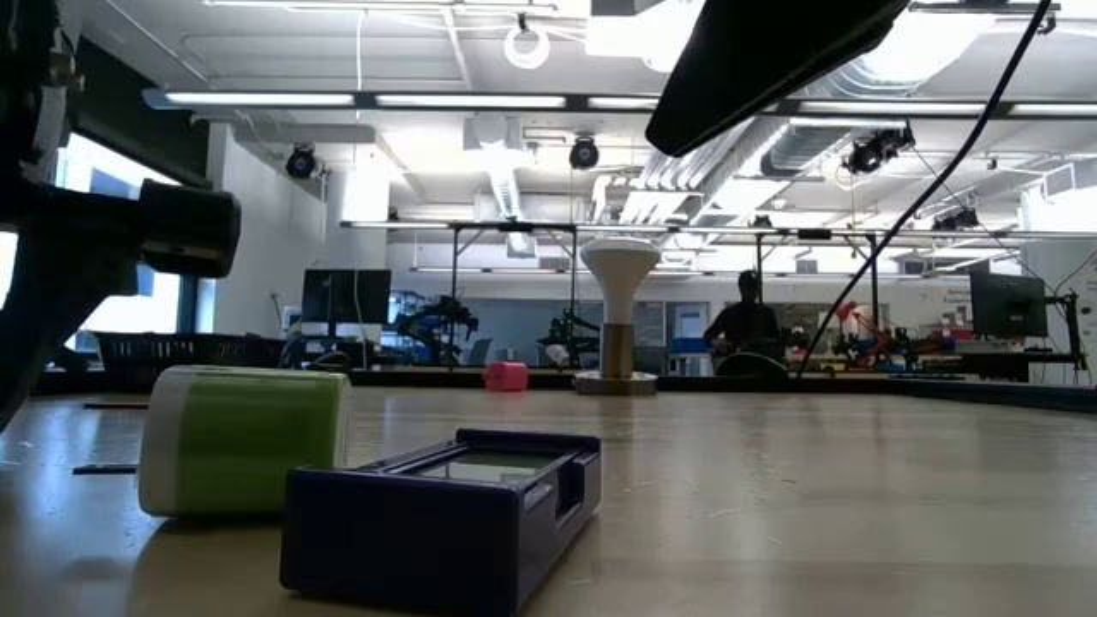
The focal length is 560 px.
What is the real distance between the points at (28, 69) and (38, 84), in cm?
0.6
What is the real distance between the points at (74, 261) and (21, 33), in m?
0.07
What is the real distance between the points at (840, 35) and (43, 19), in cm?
21.4
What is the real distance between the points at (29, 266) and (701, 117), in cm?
21.8
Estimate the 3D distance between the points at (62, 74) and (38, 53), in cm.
0.8
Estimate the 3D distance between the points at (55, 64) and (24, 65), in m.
0.007
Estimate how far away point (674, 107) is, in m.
0.17
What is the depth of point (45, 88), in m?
0.16
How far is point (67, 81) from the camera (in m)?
0.17
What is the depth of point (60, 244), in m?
0.18
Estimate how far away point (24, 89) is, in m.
0.17
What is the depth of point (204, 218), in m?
0.20
